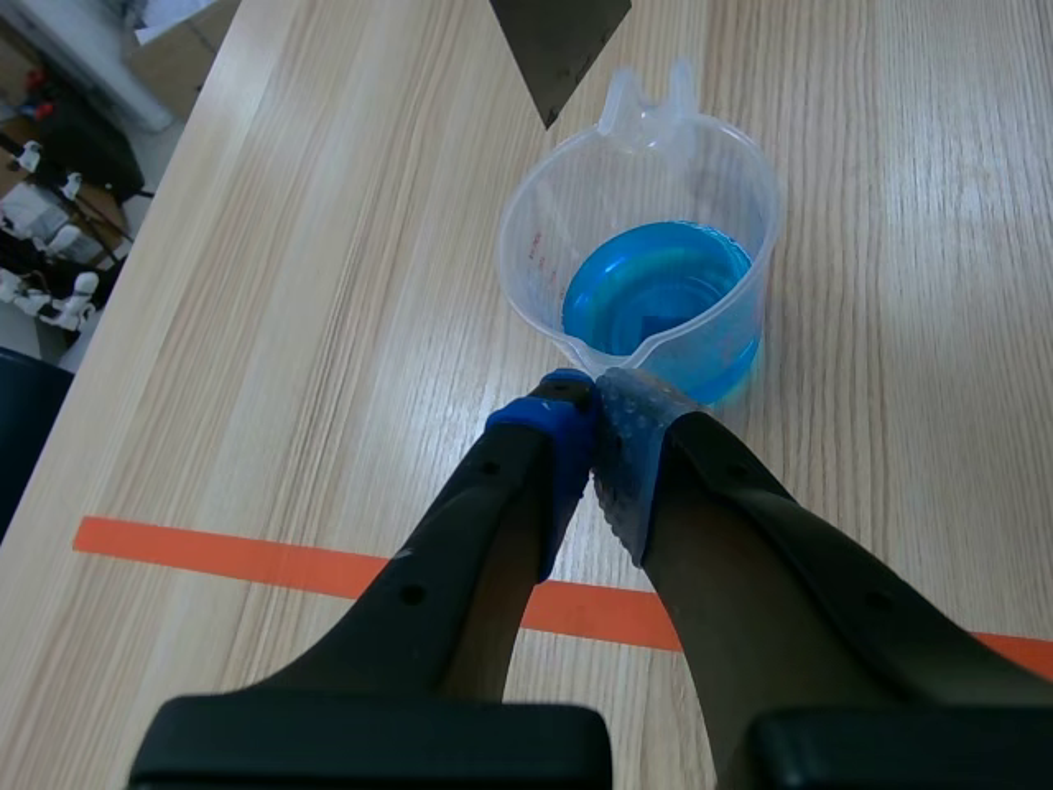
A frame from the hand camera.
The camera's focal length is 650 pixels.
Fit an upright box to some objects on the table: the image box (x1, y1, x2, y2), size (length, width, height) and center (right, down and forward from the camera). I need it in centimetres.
1. clear plastic measuring cup: [497, 59, 780, 403]; [19.1, 8.9, 8.9]; [4.1, -7.9, 26.5] cm

